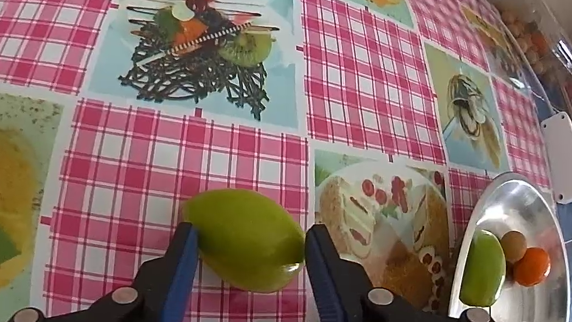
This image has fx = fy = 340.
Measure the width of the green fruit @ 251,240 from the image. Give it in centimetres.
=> about 5.1 cm
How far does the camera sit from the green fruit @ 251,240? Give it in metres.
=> about 0.122 m
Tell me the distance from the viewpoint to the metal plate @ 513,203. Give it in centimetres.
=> about 21.9 cm
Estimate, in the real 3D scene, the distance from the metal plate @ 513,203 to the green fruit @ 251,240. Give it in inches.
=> about 9.7 in
